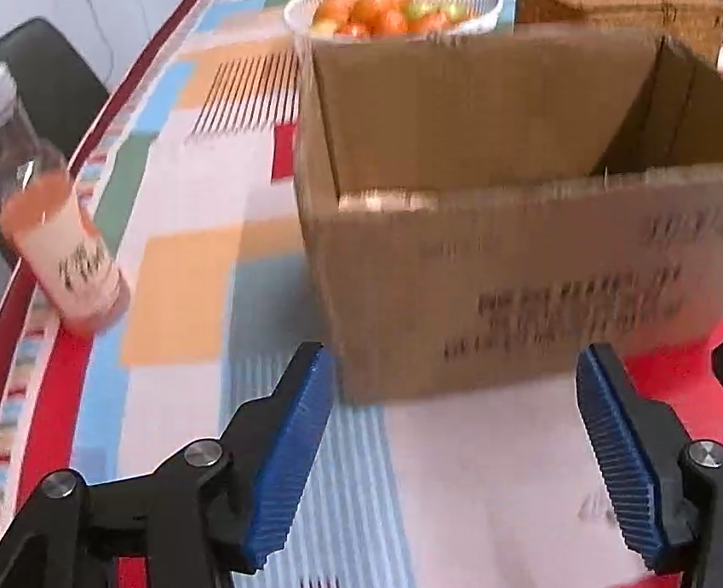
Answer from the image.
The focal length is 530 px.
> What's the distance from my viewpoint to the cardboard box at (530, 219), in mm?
It's about 185 millimeters away.
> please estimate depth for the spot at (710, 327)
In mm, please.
The camera is 271 millimeters from the spot at (710, 327).
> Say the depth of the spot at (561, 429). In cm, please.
About 27.1 centimeters from the camera.
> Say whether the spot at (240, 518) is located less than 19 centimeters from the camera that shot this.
yes
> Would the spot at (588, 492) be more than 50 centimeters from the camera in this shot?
no
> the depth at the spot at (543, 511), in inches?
Around 9.6 inches.
